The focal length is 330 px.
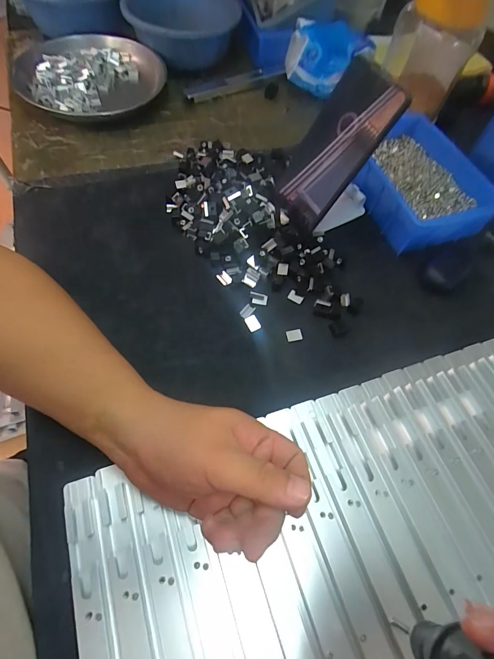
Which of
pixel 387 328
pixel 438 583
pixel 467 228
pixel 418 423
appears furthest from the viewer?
pixel 467 228

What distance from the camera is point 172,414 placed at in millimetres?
230

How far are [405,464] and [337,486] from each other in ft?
0.217

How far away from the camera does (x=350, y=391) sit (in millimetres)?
335

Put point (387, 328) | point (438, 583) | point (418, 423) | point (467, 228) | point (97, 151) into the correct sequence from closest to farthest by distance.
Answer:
1. point (438, 583)
2. point (418, 423)
3. point (387, 328)
4. point (467, 228)
5. point (97, 151)

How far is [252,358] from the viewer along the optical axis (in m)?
0.343

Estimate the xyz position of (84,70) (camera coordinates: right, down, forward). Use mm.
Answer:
(-270, -429, 555)

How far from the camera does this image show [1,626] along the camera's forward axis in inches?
8.71

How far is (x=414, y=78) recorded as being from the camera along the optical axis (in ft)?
1.741

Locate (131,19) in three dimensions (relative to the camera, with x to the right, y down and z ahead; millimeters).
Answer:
(-195, -520, 567)

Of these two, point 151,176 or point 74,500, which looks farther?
point 151,176

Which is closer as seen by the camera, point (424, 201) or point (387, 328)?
point (387, 328)

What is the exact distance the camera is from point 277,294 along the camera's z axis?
1.262 ft

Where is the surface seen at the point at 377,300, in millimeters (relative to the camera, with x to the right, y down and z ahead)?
(152, -33, 395)

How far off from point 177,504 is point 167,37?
0.677 m

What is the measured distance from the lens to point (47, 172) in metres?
0.455

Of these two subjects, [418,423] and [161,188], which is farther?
[161,188]

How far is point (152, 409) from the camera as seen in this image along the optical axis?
233mm

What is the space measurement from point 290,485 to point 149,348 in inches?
7.92

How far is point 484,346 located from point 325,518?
261 millimetres

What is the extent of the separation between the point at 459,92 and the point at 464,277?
398 mm

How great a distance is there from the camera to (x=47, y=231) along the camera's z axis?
1.315 feet

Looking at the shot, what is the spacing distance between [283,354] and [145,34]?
59.2cm
